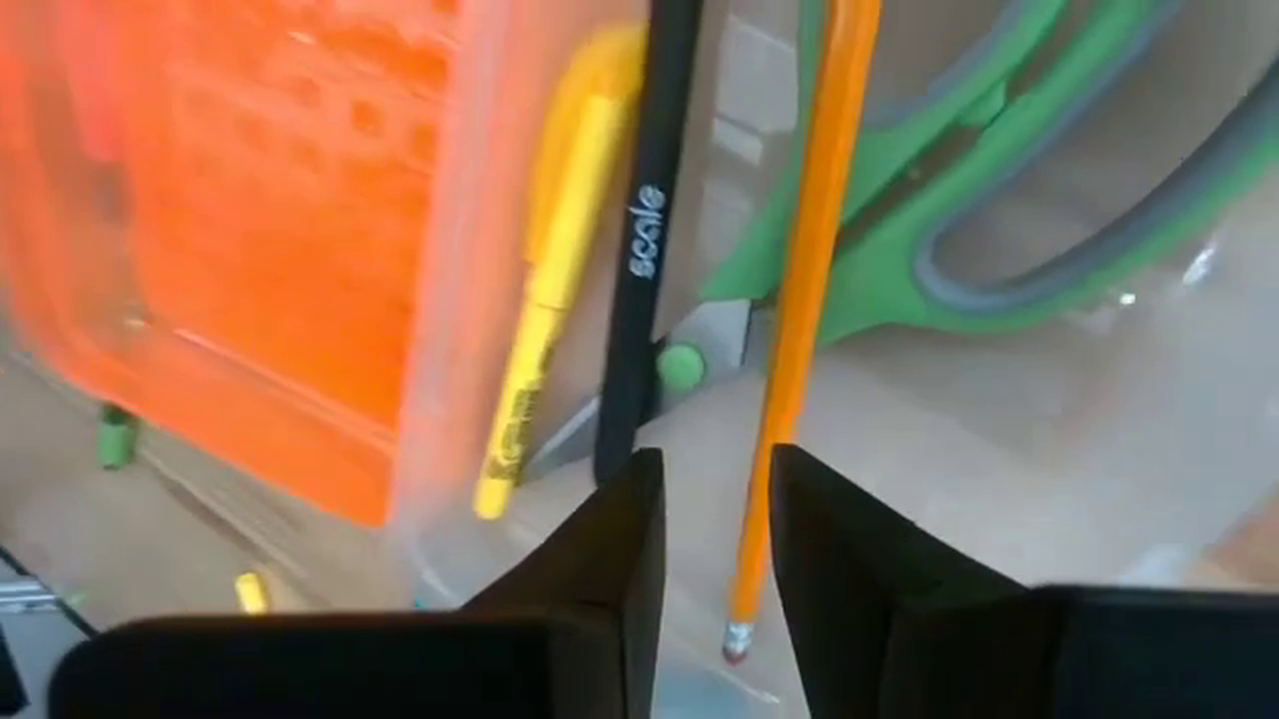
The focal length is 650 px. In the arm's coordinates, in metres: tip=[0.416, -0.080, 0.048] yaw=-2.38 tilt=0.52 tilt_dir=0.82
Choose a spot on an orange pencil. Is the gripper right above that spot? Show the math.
Orange pencil: at (824, 142)
Spot straight below the gripper: (775, 402)
Error right in the image ≈ 0.005 m
Error up in the image ≈ 0.052 m
Image right, in the arm's axes = (cos(yaw), sin(yaw)) = (cos(-2.38), sin(-2.38)) = (-0.724, -0.690)
Image up, in the arm's axes = (-sin(yaw), cos(yaw)) = (0.690, -0.724)
Move = error right · image right + error up · image up = 0.005 · (-0.724, -0.690) + 0.052 · (0.690, -0.724) = (0.032, -0.041) m
Goal = tip + move = (0.416, -0.080) + (0.032, -0.041) = (0.448, -0.121) m
Distance to move = √(0.032² + (-0.041)²) = 0.052 m
Lined up (within 0.02 m)? 0.052 ≥ 0.02, so no
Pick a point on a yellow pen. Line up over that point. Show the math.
Yellow pen: at (592, 106)
Spot straight below the gripper: (775, 402)
Error right in the image ≈ -0.042 m
Error up in the image ≈ 0.057 m
Image right, in the arm's axes = (cos(yaw), sin(yaw)) = (cos(-2.38), sin(-2.38)) = (-0.724, -0.690)
Image up, in the arm's axes = (-sin(yaw), cos(yaw)) = (0.690, -0.724)
Move = error right · image right + error up · image up = -0.042 · (-0.724, -0.690) + 0.057 · (0.690, -0.724) = (0.070, -0.012) m
Goal = tip + move = (0.416, -0.080) + (0.070, -0.012) = (0.486, -0.092) m
Distance to move = √(0.070² + (-0.012)²) = 0.071 m
Lined up before moving (within 0.02 m)? 0.071 ≥ 0.02, so no
